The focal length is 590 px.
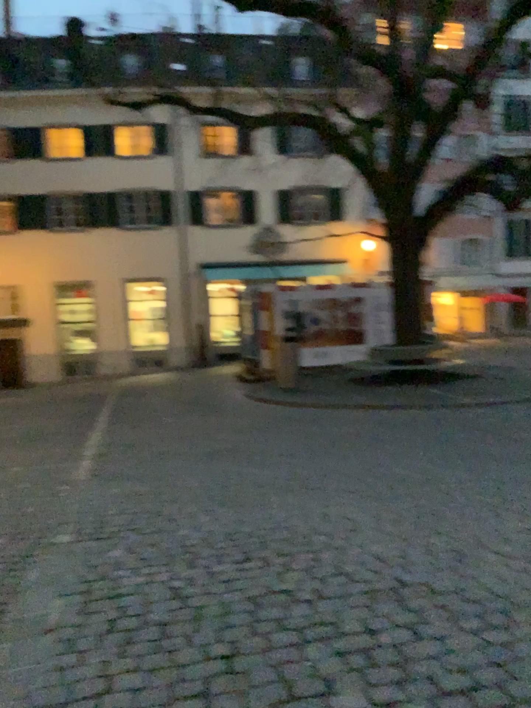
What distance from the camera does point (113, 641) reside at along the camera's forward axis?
2.65 m

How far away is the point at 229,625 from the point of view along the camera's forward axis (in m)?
2.73

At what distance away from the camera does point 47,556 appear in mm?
3719

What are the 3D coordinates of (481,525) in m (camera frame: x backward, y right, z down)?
(-3.88, 1.42, 1.18)

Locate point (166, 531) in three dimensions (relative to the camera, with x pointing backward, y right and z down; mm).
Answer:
(-4051, -674, 1266)

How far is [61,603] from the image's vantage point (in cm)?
306

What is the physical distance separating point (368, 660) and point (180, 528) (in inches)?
78.1

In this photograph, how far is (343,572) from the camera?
10.6 ft

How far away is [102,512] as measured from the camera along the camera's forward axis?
453 cm

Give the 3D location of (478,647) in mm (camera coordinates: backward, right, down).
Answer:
(-2451, 888, 1248)

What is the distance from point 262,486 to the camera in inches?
196

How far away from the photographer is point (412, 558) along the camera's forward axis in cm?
339

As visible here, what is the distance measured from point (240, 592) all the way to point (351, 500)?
166 cm

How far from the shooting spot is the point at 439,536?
12.2 feet
